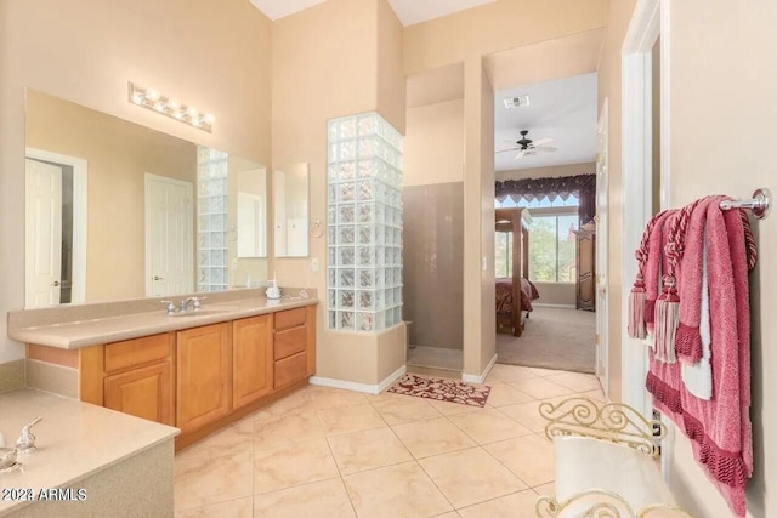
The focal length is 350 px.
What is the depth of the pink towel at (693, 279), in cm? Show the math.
Edge pixels: (713, 196), (680, 361)
True size ≈ 39.8 cm
Size in the image = √((713 − 680)² + (361 − 196)²) = 168 px
Distance from the camera = focal length × true size ÷ size in the image = 350 × 39.8 ÷ 168 = 82.9 cm
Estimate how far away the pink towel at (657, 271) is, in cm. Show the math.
Edge pixels: (673, 209), (647, 332)
True size ≈ 39.1 cm
Size in the image = √((673 − 647)² + (332 − 209)²) = 126 px
Distance from the camera = focal length × true size ÷ size in the image = 350 × 39.1 ÷ 126 = 108.6 cm
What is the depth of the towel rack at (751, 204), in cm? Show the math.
Edge pixels: (722, 200), (769, 212)
True size ≈ 10.4 cm
Size in the image = √((769 − 722)² + (212 − 200)²) = 49 px
Distance from the camera = focal length × true size ÷ size in the image = 350 × 10.4 ÷ 49 = 74.3 cm
